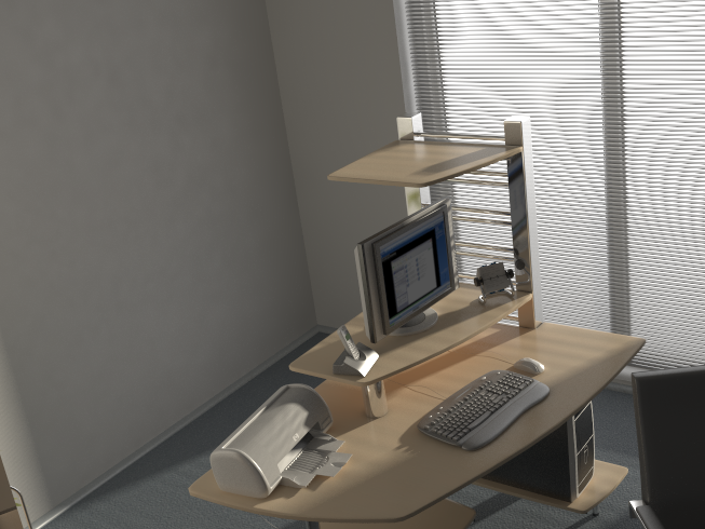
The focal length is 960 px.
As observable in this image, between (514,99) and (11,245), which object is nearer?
(11,245)

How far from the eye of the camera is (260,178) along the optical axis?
16.9ft

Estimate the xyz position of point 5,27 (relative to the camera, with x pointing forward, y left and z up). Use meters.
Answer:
(3.82, 1.37, 0.94)

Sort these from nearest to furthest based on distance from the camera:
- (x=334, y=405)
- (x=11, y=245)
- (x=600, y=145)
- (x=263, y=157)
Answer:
(x=334, y=405)
(x=11, y=245)
(x=600, y=145)
(x=263, y=157)

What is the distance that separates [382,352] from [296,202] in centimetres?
218

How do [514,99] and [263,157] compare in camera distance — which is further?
[263,157]

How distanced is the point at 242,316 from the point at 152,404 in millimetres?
716

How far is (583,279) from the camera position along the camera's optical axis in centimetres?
460

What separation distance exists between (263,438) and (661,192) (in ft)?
7.25

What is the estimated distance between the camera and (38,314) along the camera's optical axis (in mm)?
4102

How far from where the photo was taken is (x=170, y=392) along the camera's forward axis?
4.79m

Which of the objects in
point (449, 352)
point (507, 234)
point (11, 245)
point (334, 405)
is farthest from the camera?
point (507, 234)

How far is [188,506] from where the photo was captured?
166 inches

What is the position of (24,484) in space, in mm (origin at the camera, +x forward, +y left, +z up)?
(4150, 1411, -945)

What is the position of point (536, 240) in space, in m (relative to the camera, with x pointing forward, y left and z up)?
(3.64, -0.70, 0.09)

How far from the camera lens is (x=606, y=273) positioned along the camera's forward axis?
178 inches

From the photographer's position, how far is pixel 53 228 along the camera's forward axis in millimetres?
4113

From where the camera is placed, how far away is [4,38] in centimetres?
382

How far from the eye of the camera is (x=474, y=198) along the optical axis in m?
4.80

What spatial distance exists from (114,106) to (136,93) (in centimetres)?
14

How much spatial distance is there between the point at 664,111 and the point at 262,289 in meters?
2.33

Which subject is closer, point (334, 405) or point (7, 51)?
point (334, 405)

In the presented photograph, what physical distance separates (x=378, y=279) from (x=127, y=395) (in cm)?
181
